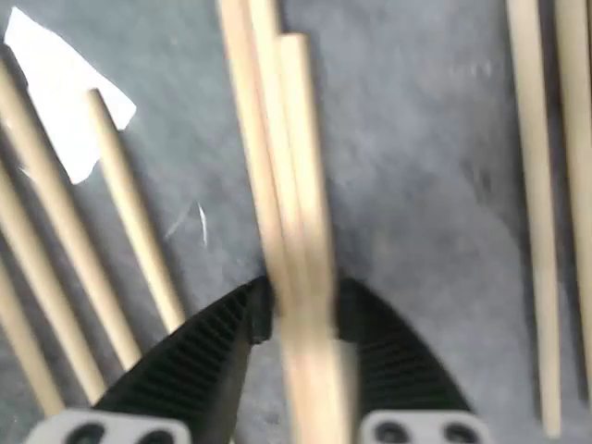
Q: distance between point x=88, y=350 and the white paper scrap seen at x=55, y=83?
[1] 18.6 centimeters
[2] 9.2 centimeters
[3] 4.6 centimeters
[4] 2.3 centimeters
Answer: [2]
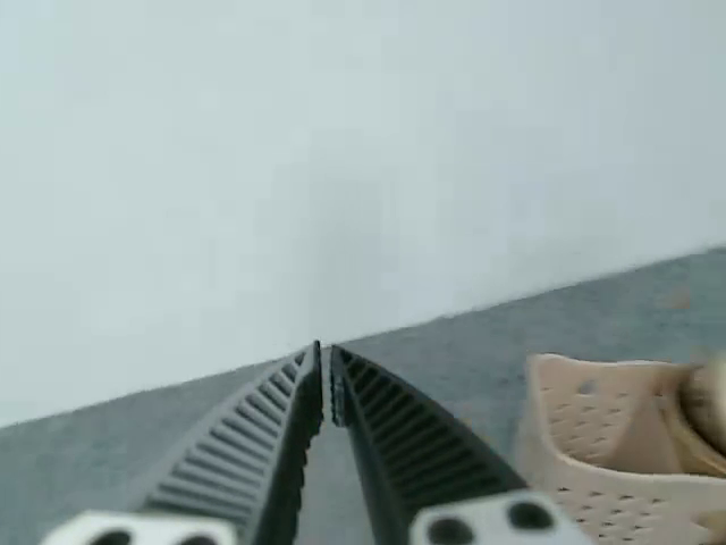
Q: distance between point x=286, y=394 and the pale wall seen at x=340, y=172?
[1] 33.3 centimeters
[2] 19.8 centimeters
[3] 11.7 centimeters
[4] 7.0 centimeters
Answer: [1]
